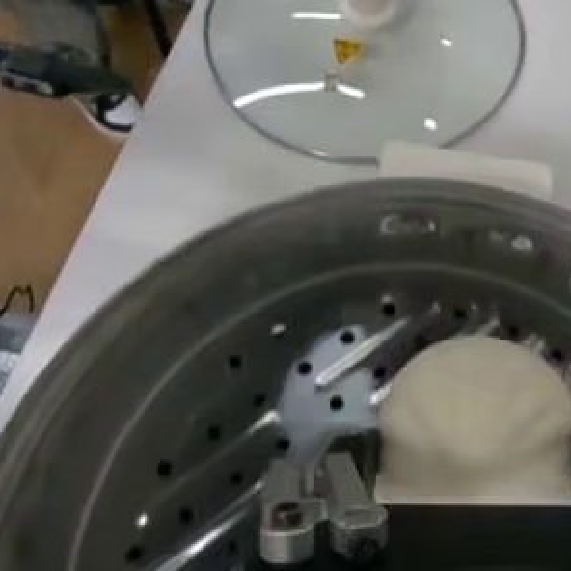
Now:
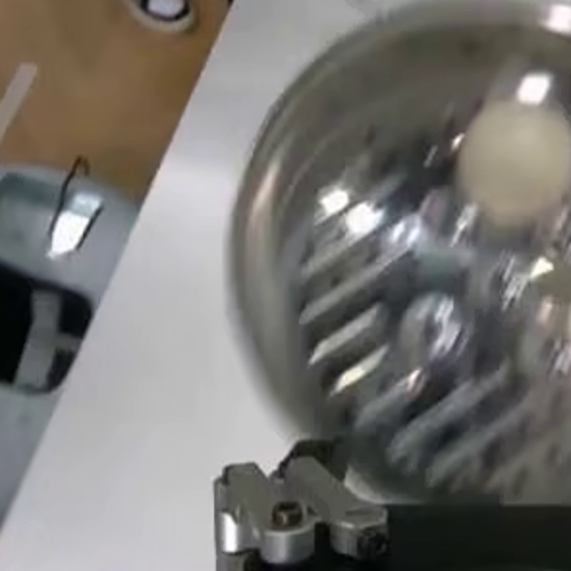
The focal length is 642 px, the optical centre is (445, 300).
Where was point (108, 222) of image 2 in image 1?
hidden
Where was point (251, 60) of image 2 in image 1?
[144, 213]
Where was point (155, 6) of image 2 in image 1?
[112, 117]
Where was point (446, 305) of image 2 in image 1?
out of view
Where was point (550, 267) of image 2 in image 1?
hidden
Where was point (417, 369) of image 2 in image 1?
out of view
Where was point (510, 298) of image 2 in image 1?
out of view
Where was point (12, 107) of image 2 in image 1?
out of view
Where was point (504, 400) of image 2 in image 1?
out of view
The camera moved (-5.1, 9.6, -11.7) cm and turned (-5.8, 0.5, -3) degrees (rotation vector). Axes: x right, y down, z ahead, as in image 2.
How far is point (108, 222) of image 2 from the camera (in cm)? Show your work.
Match in image 1: hidden, so can't triangulate
Depth ≈ 108.0 cm
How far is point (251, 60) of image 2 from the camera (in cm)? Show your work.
Match in image 1: (144, 213)
Lens distortion: small
With the camera's turn undone = (144, 213) rotated by (5.8, -0.5, 3) degrees = (138, 129)
Disparity in x = 138 - 251 = -113 px
Pixels from centre = 138 - 445 = -307 px
Depth = (focal length × move right - pixels from centre × move ahead) / disparity = (642 × (-5.1) - (-307) × (-11.7)) / (-113) = (-3274.2 - 3591.9) / (-113) = -6866.1 / (-113) = 60.8 cm
